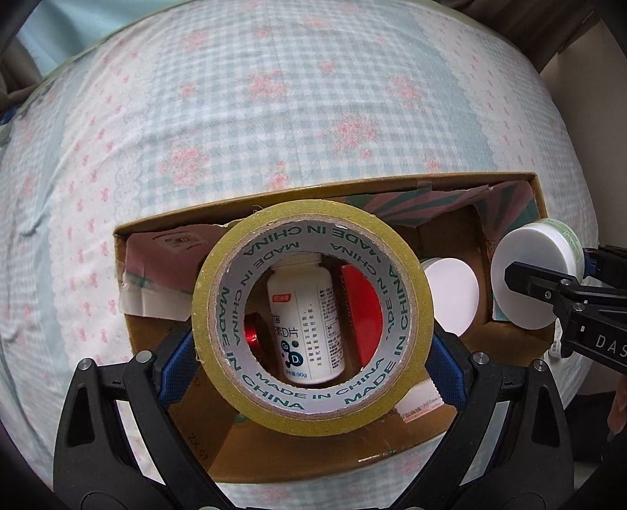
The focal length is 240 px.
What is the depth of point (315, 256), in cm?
17.2
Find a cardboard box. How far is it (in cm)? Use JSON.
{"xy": [205, 415], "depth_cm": 12.7}
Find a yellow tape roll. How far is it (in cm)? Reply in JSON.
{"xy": [340, 231], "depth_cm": 9.7}
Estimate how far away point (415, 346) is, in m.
0.079
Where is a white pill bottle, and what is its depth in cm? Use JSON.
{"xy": [301, 296], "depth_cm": 15.7}
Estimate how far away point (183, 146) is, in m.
0.203
